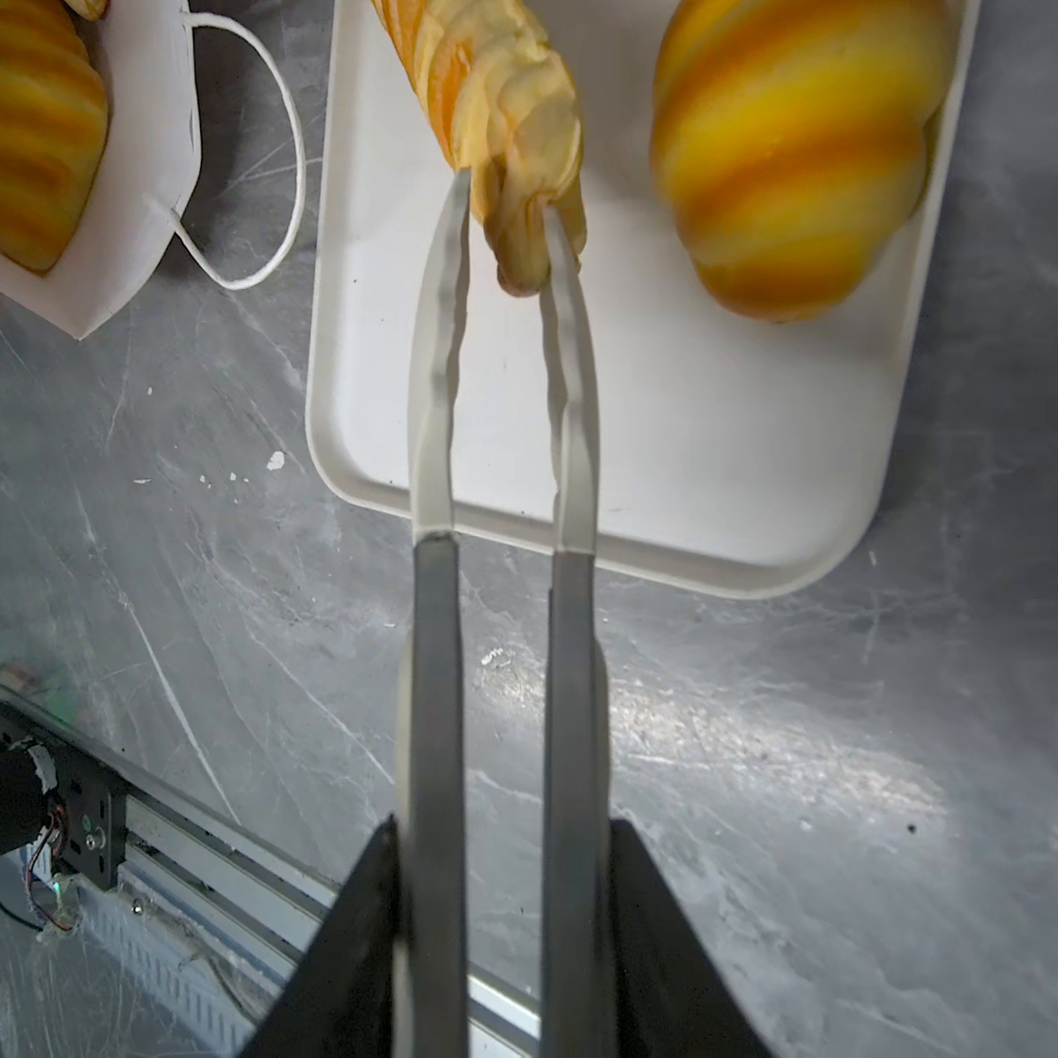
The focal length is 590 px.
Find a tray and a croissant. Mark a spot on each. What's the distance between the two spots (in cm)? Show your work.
Tray: at (747, 413), depth ~ 18.2 cm
Croissant: at (517, 145), depth ~ 12.8 cm
Offset in the image plane ~ 8.5 cm
Depth offset = 18.2 - 12.8 = 5.4 cm
Straight-line distance = sqrt(offset in the image plane**2 + depth offset**2) = sqrt(8.5**2 + 5.4**2) = 10.1 cm
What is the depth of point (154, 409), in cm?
35.4
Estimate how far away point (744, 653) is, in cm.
18.8
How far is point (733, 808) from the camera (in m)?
0.191
